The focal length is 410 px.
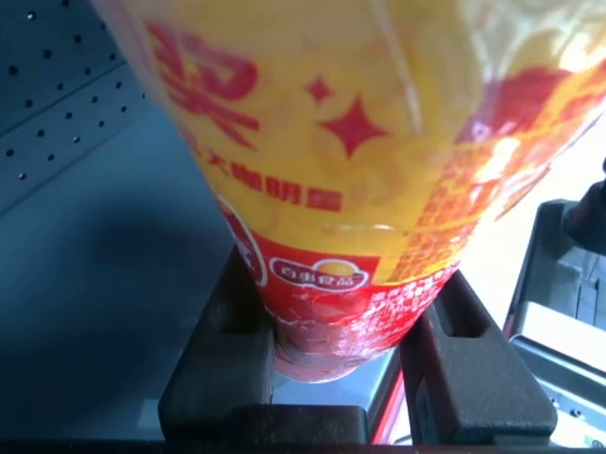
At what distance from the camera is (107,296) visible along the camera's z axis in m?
0.254

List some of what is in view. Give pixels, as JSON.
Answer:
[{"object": "can", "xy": [325, 189]}]

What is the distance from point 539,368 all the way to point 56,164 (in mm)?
489

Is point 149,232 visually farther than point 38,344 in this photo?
Yes

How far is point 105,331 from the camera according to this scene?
9.49 inches

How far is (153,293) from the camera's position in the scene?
26.2cm

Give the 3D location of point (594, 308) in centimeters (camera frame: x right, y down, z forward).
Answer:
(32.4, 9.1, 45.7)

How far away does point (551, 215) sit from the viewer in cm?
54.0

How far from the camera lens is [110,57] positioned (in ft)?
1.013

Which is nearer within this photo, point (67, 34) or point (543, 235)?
point (67, 34)

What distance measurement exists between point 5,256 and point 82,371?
9.6 cm

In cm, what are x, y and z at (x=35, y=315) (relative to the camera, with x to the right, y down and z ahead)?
(-15.7, 5.2, 23.8)

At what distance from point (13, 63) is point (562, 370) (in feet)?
1.750

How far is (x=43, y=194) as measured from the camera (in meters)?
0.292

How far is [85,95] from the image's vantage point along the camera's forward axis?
30.0cm

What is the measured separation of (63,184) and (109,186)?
0.031 metres

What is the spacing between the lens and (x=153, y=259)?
0.277 meters

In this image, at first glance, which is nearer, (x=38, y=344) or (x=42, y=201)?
(x=38, y=344)
